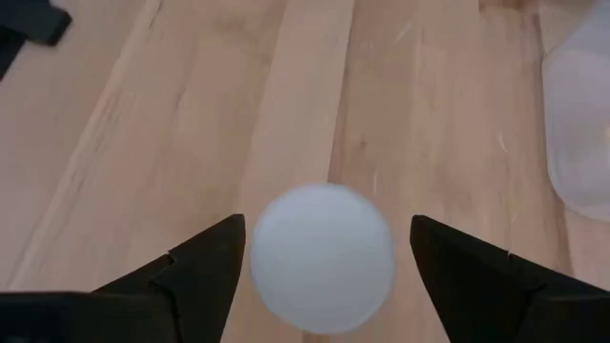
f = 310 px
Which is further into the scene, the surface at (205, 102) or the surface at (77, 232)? The surface at (205, 102) is further away.
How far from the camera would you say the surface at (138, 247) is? About 14.1 cm.
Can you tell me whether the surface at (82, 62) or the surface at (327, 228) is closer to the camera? That would be the surface at (327, 228).
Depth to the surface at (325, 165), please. I'd say 16.0 cm.
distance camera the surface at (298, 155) Estimated at 16.1 cm.
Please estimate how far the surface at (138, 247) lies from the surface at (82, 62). About 11.0 cm.
